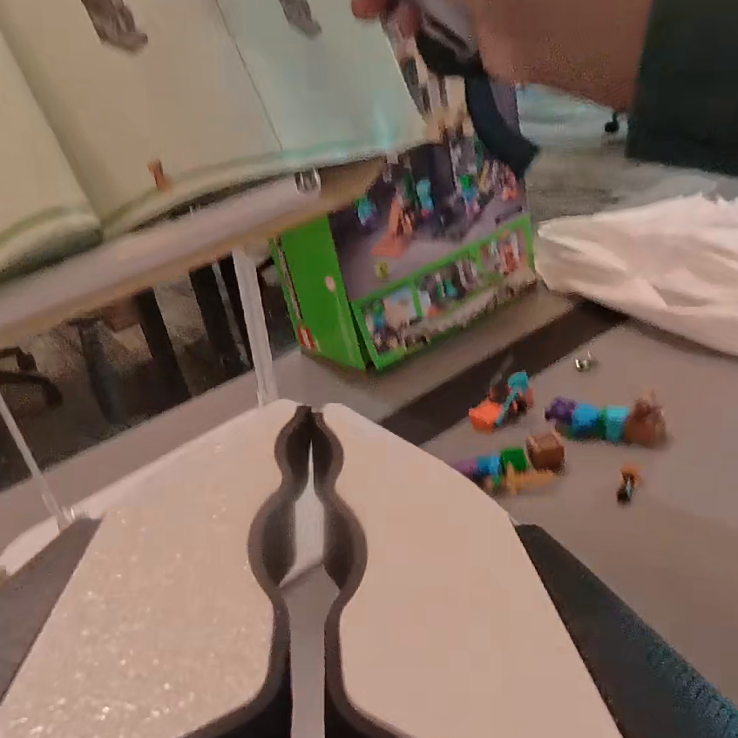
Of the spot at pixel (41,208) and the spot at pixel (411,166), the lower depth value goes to the spot at pixel (41,208).
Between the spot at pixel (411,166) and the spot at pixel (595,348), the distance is 18.1 centimeters.
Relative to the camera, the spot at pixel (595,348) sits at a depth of 51.1 centimeters.
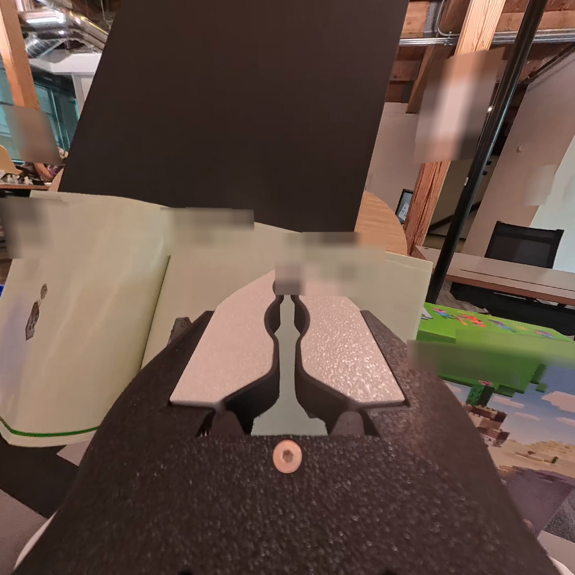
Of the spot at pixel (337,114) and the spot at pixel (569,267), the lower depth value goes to the spot at pixel (337,114).
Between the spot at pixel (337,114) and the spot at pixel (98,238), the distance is 20.5 centimeters.
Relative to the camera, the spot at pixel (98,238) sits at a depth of 18.7 centimeters.
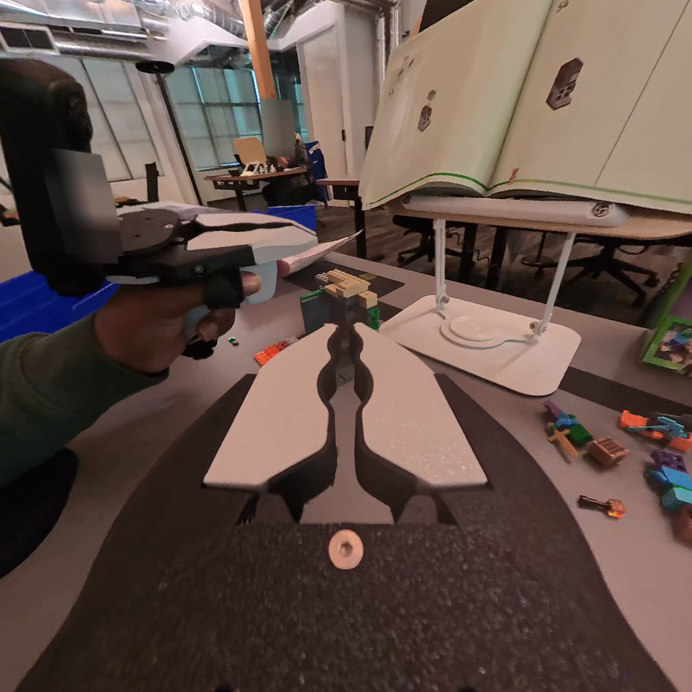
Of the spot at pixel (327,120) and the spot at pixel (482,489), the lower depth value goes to the spot at pixel (482,489).
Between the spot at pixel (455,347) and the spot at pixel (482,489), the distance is 33.1 centimeters.
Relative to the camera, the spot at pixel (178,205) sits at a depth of 156.9 centimeters.
